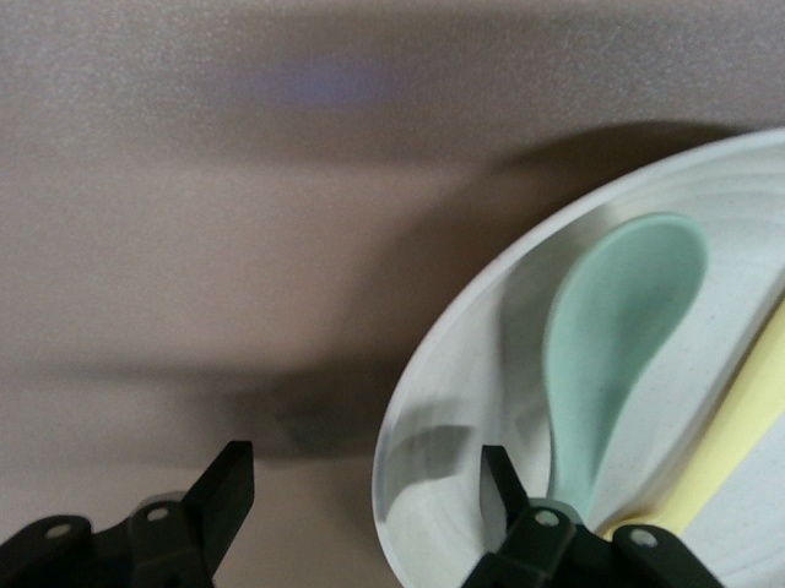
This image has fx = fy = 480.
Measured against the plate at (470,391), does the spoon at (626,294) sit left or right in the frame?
right
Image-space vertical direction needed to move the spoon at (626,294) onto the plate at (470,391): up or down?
down
